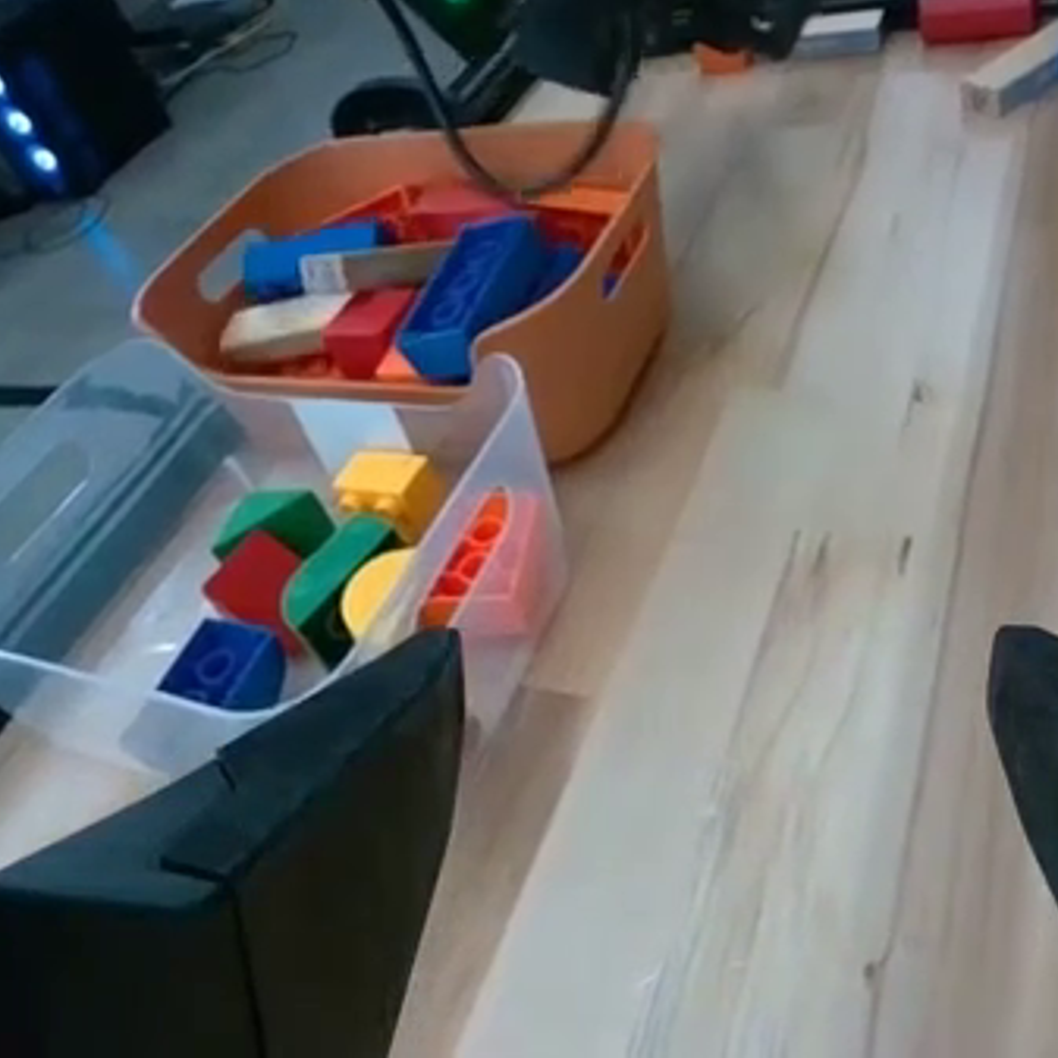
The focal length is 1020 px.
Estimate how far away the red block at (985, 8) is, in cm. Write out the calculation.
Physical span ~ 6.3 cm
Opposite edges: (917, 14), (1036, 5)
Span in the image = sqrt((1036 - 917)**2 + (14 - 5)**2) = 119 px
Depth = focal length * physical span / span in the image = 1020 * 6.3 / 119 = 54.0 cm
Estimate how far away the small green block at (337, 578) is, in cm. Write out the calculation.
Physical span ~ 4.6 cm
Opposite edges: (308, 641), (367, 516)
Span in the image = sqrt((367 - 308)**2 + (641 - 516)**2) = 138 px
Depth = focal length * physical span / span in the image = 1020 * 4.6 / 138 = 34.0 cm
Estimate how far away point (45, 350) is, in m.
2.729
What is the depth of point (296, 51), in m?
4.051
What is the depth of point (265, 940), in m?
0.063
